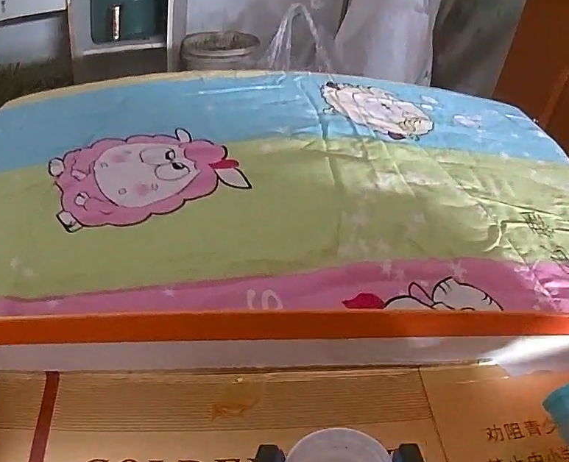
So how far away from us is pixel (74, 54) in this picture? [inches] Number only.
52.1
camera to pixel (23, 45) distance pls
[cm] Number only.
144.4
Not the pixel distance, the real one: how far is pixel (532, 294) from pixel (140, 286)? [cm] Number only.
19.8
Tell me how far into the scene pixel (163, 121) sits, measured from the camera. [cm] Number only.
32.4
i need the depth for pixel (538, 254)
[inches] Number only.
9.6
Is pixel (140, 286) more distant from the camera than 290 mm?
No.
